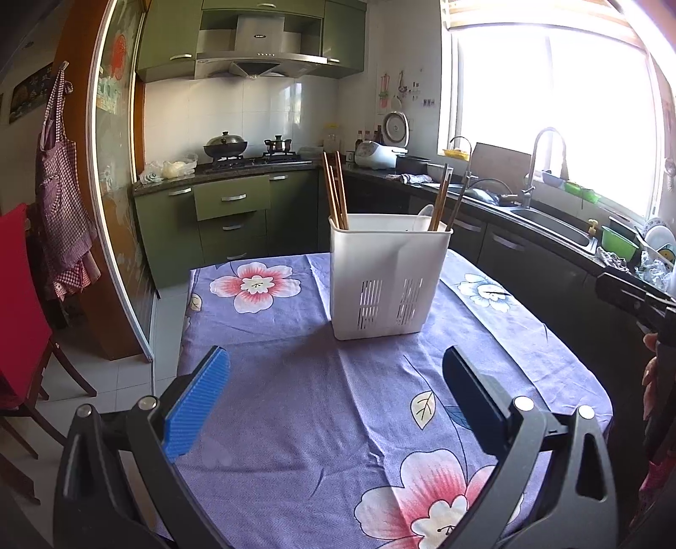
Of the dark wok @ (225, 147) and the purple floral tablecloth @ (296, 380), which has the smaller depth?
The purple floral tablecloth.
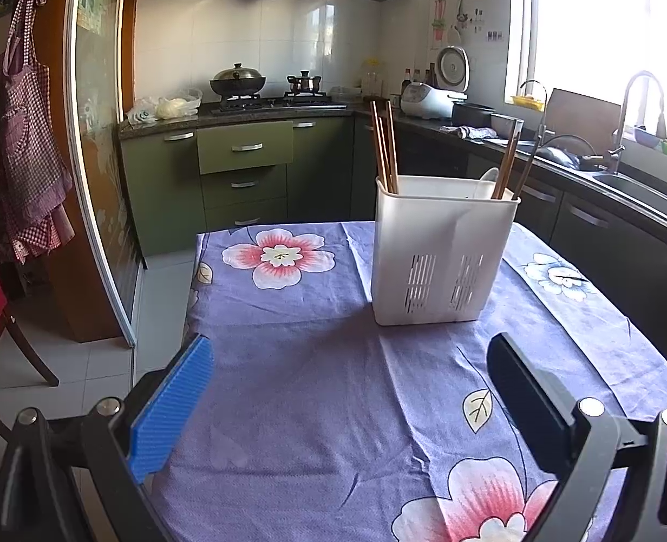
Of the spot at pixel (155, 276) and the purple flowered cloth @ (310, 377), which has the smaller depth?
The purple flowered cloth @ (310, 377).
